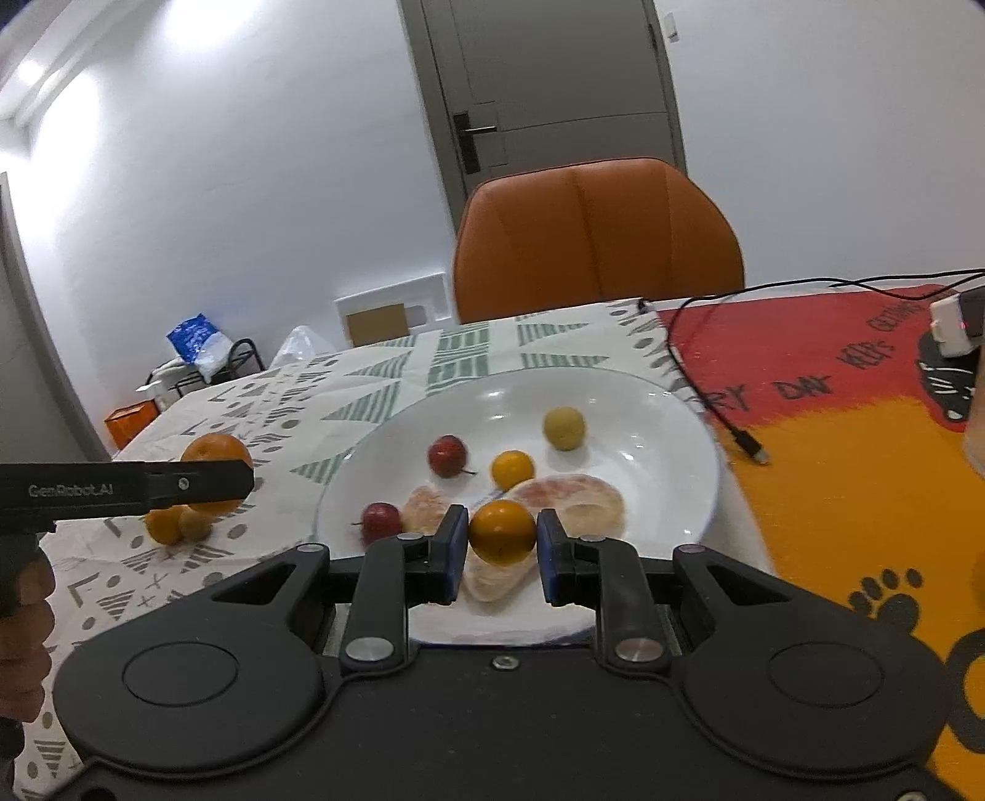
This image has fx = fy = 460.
<question>Suppose a laser rangefinder on the camera measures both. Which reflection returns sooner, the small orange fruit @ (500,529) or the red fruit @ (449,455)?</question>
<answer>the small orange fruit</answer>
<question>Cutting a taut straight cable from the camera to each object, which object, the small orange fruit @ (500,529) or the red fruit @ (449,455), gets the shorter cable?</question>
<answer>the small orange fruit</answer>
<question>Left or right: which direction should I push the white plate @ (647,443) to close its gap with the photo's centre line?</question>
<answer>left</answer>
